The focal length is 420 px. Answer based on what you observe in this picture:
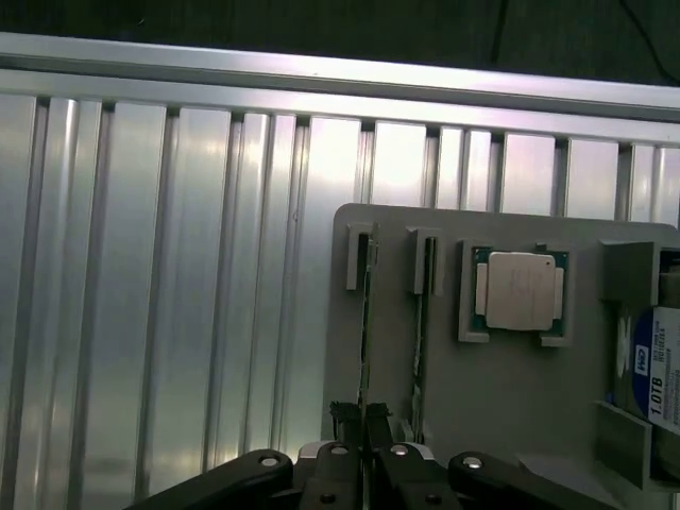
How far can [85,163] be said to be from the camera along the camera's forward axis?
252mm

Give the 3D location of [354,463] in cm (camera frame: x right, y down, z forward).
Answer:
(0.4, 5.0, 10.2)

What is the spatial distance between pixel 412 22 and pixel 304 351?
1.130 meters

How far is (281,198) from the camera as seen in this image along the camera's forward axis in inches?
9.97

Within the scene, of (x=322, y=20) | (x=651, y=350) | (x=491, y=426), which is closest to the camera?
(x=651, y=350)

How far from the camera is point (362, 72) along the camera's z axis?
255mm

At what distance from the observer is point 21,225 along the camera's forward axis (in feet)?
0.820

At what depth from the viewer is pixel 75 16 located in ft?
3.598

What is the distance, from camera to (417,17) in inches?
43.92

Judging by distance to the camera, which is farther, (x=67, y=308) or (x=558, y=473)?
(x=67, y=308)

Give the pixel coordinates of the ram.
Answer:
[363, 320]

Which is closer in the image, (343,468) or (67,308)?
(343,468)

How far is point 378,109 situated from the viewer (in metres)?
0.255

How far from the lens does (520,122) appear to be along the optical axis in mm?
255

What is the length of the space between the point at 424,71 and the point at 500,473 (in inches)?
9.08

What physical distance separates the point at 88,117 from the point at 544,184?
0.281 metres

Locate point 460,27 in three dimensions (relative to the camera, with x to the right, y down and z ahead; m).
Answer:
(0.327, -0.628, 1.118)

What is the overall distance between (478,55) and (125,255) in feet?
3.742
